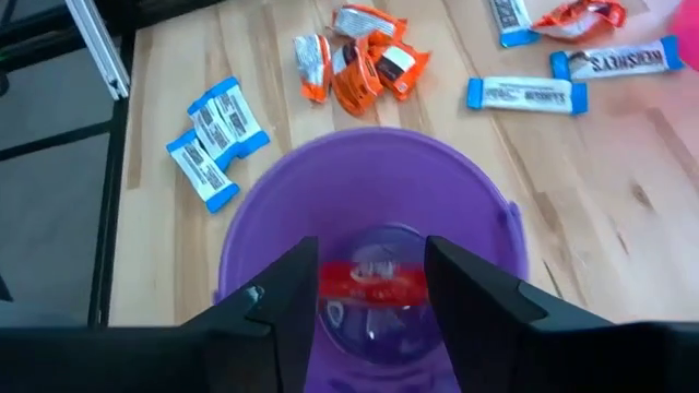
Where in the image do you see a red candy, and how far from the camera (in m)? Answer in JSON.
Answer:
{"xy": [371, 285], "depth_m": 0.252}

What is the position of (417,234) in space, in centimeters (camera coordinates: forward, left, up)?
(27.5, -5.3, -3.0)

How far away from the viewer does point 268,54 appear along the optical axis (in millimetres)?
394

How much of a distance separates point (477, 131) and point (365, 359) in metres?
0.207

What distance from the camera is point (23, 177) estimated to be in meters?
1.530

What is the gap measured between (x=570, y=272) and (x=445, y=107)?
16.8 centimetres

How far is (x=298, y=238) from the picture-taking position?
23.5cm

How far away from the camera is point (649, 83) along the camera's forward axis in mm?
293

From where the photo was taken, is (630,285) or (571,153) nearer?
(630,285)

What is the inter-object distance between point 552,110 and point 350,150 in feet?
0.650

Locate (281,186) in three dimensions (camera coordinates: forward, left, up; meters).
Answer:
(0.205, 0.039, 0.005)

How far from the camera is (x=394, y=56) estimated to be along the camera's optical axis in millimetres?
332

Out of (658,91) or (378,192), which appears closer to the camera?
(378,192)

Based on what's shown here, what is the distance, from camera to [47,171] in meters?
1.517

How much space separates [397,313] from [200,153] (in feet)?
0.757

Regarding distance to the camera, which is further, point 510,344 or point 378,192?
point 378,192

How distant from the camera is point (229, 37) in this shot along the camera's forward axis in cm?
41.7

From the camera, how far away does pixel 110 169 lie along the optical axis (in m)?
0.374
